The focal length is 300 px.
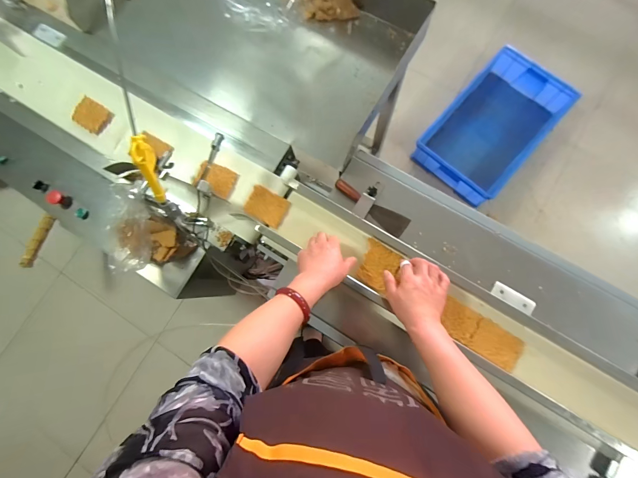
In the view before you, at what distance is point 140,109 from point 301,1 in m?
0.442

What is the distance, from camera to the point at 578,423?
0.548 meters

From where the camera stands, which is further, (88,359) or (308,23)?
(88,359)

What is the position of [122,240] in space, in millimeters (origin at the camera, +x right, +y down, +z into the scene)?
(-482, 4, 737)

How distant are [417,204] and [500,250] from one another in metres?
0.190

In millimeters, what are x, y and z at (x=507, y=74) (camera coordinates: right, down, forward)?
(854, -747, 1359)

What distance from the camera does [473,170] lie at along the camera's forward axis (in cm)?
136.6

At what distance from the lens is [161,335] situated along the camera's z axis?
4.393 ft

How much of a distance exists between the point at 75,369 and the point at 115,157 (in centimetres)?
129.1

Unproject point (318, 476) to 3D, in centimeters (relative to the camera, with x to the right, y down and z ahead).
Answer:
(0.0, 15.6, 19.7)

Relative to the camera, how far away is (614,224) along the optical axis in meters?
1.336

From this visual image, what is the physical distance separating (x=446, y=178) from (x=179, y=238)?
1092 millimetres

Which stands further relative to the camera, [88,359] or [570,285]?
[88,359]

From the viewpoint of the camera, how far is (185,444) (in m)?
0.244

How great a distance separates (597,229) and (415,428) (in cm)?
162.7

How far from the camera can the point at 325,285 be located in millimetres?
506

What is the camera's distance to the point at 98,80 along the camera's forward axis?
0.751 meters

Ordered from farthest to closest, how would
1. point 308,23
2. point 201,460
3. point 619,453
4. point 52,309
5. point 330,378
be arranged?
1. point 52,309
2. point 308,23
3. point 619,453
4. point 330,378
5. point 201,460

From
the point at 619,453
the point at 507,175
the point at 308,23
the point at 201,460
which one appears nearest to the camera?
the point at 201,460

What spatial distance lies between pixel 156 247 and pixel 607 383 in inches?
38.71

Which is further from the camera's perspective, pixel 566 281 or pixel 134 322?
pixel 134 322

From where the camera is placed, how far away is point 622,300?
1.928 ft

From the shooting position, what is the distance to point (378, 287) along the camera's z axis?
0.612 m
